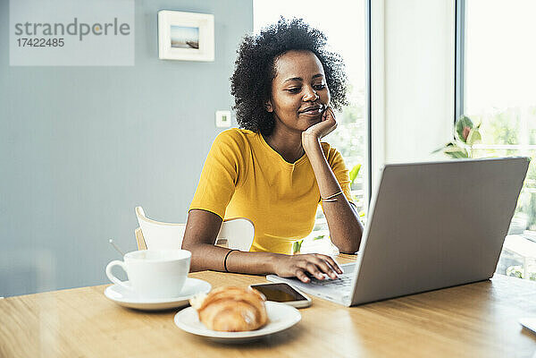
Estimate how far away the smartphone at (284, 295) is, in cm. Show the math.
Opposite edges: (249, 286), (311, 302)
Real size across the line of sight: about 10.4 cm
Size in pixels = sqrt((311 - 249)^2 + (302 - 286)^2) = 64 px
Focal length: about 560 px
Depth = focal length * real size / size in pixels = 560 * 10.4 / 64 = 91.0 cm
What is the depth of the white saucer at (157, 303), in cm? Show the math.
Opposite edges: (105, 296), (211, 287)
Real size across the line of sight: about 16.2 cm
Size in pixels = sqrt((211 - 105)^2 + (296 - 287)^2) = 106 px
Depth = focal length * real size / size in pixels = 560 * 16.2 / 106 = 85.6 cm
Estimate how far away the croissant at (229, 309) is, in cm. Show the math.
Opposite edges: (191, 306), (265, 306)
Real size across the line of sight: about 9.5 cm
Size in pixels = 265 - 191 = 74 px
Depth = focal length * real size / size in pixels = 560 * 9.5 / 74 = 71.9 cm
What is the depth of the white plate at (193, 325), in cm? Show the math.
Opposite edges: (174, 323), (301, 315)
Real size across the line of sight: about 16.6 cm
Size in pixels = sqrt((301 - 174)^2 + (323 - 315)^2) = 127 px
Depth = focal length * real size / size in pixels = 560 * 16.6 / 127 = 73.2 cm
